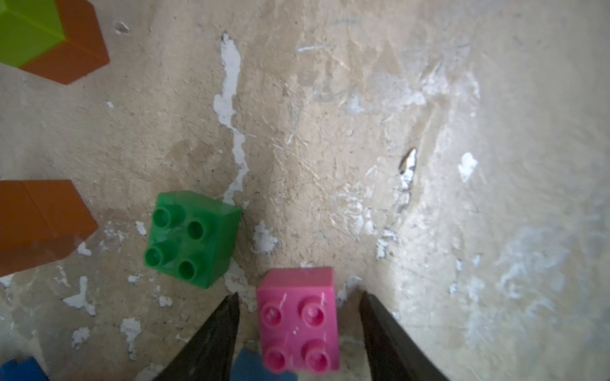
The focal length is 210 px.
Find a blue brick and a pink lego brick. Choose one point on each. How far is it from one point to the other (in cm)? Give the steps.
Blue brick: pixel (245, 364), depth ≈ 10.1 cm
Pink lego brick: pixel (299, 318), depth ≈ 8.2 cm
Gap across the image ≈ 4.1 cm
Depth gap = 10.1 - 8.2 = 1.9 cm
Straight-line distance = sqrt(gap across the image^2 + depth gap^2) = sqrt(4.1^2 + 1.9^2) = 4.5 cm
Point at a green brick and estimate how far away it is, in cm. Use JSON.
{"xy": [191, 237], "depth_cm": 8.8}
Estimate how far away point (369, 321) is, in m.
0.087
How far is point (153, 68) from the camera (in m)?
0.111
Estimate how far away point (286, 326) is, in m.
0.083
